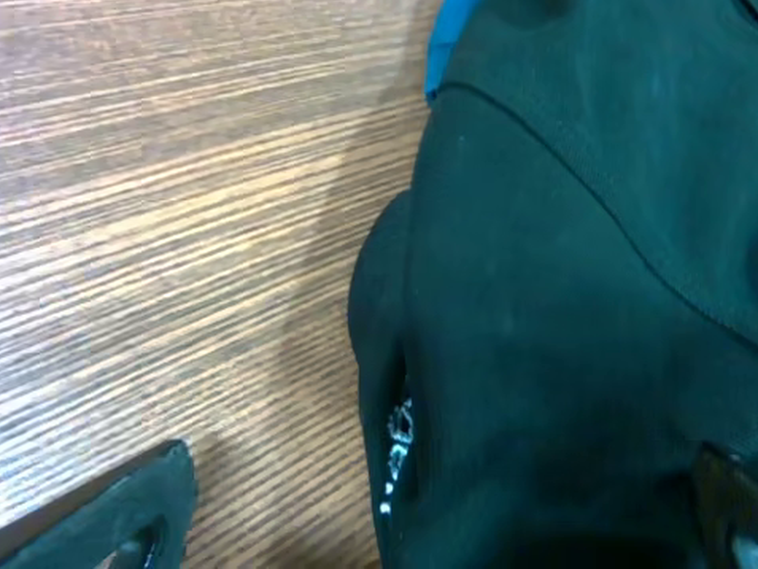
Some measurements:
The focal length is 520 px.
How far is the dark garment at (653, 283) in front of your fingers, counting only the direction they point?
approximately 2.3 inches

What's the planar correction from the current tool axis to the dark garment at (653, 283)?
2.3 inches to the right / 0.3 inches up

